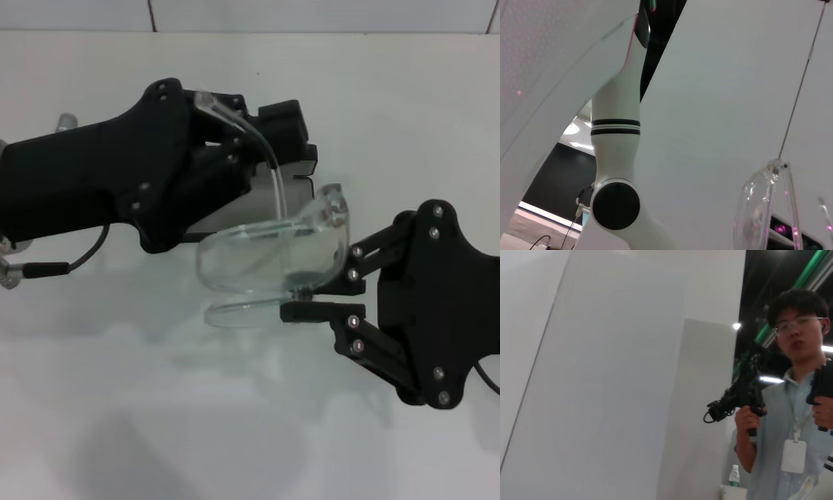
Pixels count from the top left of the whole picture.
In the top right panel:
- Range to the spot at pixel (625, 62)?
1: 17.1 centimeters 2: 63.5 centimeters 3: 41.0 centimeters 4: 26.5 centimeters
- 3
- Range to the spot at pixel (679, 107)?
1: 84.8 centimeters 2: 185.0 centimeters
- 1
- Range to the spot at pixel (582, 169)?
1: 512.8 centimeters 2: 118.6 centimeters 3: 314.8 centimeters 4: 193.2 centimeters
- 1
